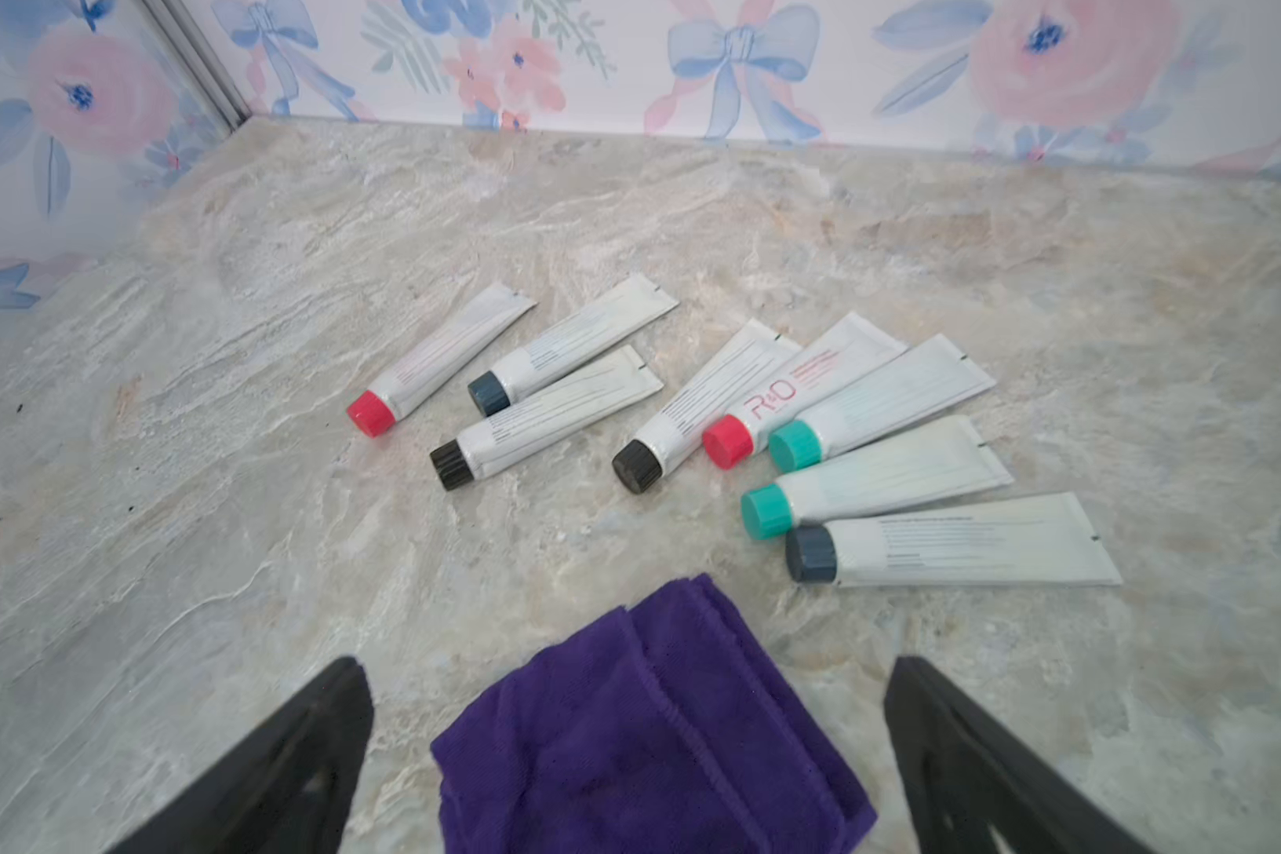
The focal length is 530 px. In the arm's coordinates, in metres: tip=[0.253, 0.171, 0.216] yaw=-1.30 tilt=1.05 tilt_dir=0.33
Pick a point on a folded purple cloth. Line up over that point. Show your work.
Folded purple cloth: pixel (649, 727)
Going straight down, the gripper lands at: (689, 729)
Error right in the picture: about -0.019 m
Error up in the picture: about 0.001 m
Picture right, in the arm's axes = (cos(yaw), sin(yaw)) = (cos(-1.30), sin(-1.30)) = (0.267, -0.964)
Picture up, in the arm's axes = (-sin(yaw), cos(yaw)) = (0.964, 0.267)
Move = error right * picture right + error up * picture up = -0.019 * (0.267, -0.964) + 0.001 * (0.964, 0.267) = (-0.004, 0.019) m
New position = tip + move = (0.253, 0.171) + (-0.004, 0.019) = (0.249, 0.190) m
Length of the move = sqrt((-0.004)^2 + 0.019^2) = 0.019 m
Lined up to begin with (within 0.02 m)? 0.019 < 0.02, so yes
